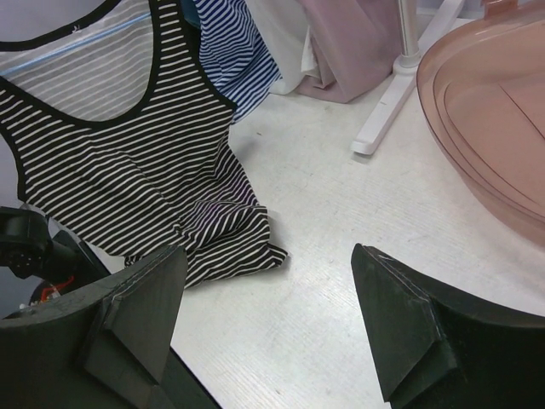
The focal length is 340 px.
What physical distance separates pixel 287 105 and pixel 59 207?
1.319 ft

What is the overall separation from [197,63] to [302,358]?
15.99 inches

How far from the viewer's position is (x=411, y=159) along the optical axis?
46.2 centimetres

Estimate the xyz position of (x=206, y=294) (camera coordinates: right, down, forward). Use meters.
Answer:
(-0.091, 0.128, 0.472)

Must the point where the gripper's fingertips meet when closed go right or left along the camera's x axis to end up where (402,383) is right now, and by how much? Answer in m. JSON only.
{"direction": "right", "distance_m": 0.041}

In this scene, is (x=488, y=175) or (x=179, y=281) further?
(x=488, y=175)

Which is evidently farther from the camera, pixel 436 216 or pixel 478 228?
pixel 436 216

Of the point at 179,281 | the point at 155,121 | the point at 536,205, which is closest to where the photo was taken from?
the point at 179,281

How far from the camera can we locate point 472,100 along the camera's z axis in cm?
45.1

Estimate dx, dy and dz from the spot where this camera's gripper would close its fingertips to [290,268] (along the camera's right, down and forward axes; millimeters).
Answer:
(29, 68, 295)

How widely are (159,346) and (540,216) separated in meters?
0.30

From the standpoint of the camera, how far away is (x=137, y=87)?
448 mm

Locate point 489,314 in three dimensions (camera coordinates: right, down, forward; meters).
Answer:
(0.046, 0.023, 0.069)

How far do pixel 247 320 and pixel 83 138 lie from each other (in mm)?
316

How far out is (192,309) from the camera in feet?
1.54

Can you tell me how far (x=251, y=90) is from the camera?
0.65 metres

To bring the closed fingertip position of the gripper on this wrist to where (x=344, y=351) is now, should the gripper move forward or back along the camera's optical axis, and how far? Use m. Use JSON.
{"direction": "forward", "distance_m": 0.220}

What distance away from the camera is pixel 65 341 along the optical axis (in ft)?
0.21

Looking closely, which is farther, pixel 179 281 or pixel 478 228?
pixel 478 228

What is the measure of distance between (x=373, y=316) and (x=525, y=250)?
332mm

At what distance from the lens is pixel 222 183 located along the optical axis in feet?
1.78

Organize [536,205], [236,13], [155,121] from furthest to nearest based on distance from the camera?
1. [236,13]
2. [155,121]
3. [536,205]

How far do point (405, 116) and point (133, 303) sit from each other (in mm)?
501

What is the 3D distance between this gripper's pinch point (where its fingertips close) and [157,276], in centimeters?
5.1

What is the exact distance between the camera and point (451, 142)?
348mm

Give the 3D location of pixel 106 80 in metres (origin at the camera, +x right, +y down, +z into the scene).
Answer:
(-0.212, -0.158, 0.427)

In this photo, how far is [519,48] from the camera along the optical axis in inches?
16.50
